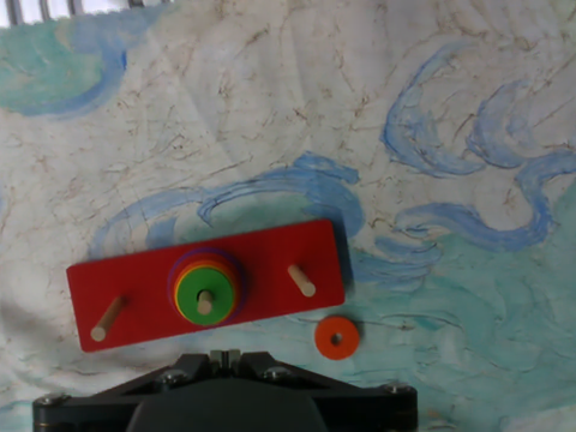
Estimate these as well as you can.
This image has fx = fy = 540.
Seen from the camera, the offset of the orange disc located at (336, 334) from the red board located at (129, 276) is 14.0 cm right, 4.1 cm down and 1.4 cm forward.
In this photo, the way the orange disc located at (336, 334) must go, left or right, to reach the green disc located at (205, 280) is left.
